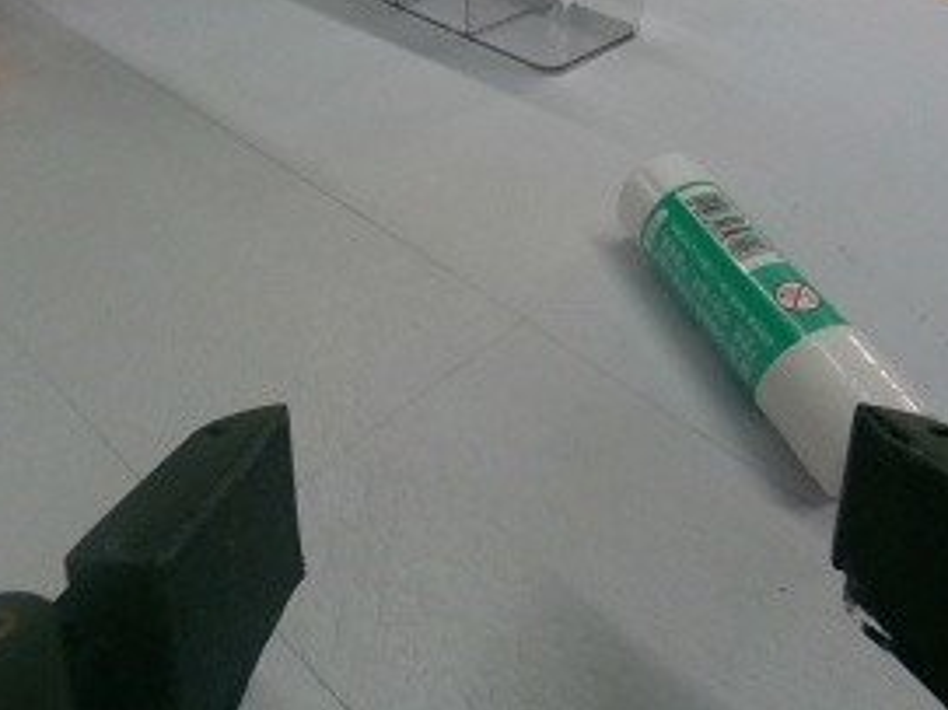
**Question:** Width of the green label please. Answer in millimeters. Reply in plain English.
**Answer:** Edge to edge, the green label spans 23mm.

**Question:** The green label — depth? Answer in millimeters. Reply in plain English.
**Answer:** Measured from the camera, the green label is 168mm away.

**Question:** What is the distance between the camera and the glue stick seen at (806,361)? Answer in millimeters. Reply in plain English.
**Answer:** From where the picture was taken, the glue stick seen at (806,361) is about 154mm away.

